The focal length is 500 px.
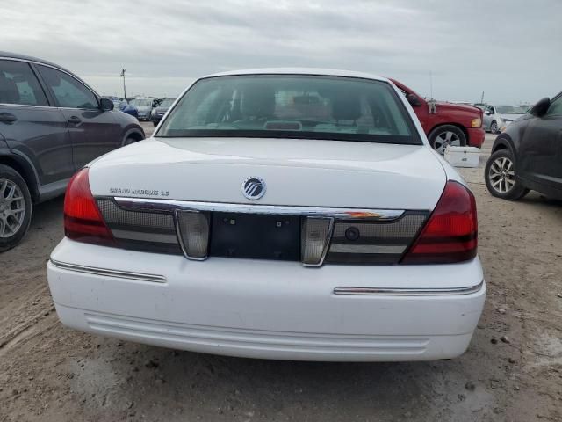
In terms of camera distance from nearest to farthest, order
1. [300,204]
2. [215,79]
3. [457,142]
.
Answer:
1. [300,204]
2. [215,79]
3. [457,142]

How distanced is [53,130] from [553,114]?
5457 millimetres

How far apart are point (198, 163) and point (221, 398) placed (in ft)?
3.67

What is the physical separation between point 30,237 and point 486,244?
4.37 m

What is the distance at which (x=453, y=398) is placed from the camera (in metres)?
2.38

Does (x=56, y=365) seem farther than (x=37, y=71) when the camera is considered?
No

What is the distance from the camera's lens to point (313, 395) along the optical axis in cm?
238

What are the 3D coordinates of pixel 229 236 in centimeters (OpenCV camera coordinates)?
(-21, 10, 199)

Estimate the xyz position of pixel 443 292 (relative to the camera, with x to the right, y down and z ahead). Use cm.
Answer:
(63, 32, 194)

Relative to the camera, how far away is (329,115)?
9.84 feet

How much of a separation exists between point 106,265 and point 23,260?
252cm

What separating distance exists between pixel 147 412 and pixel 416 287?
132cm

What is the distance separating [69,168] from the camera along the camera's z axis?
5219 millimetres

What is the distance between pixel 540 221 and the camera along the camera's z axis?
571cm

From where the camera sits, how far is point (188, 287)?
1.94 metres

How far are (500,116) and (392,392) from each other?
25918 millimetres

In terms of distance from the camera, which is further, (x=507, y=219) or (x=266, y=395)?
(x=507, y=219)

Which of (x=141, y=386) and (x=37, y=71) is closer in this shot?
(x=141, y=386)

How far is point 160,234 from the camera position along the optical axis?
79.7 inches

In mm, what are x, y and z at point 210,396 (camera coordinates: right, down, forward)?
(-336, 880, 2355)

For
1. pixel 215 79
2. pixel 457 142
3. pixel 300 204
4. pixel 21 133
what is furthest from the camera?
pixel 457 142

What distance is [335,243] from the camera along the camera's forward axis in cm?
195

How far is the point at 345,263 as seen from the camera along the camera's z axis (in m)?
1.98
